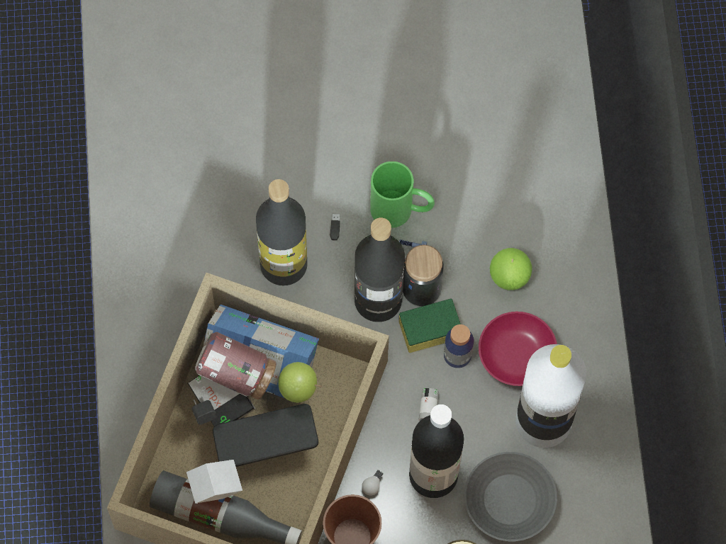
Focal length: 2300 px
The image puts the jar at (422, 275) at a depth of 12 ft.
From the lens, the block at (214, 481) is about 11 ft away.
The plate at (510, 496) and the bottle at (281, 236) are 2 ft apart.
The scene depth at the plate at (510, 496) is 12 ft.
The range from the camera to pixel (381, 299) is 12 ft.
From the block at (214, 481) to pixel (424, 40) it is 3 ft.
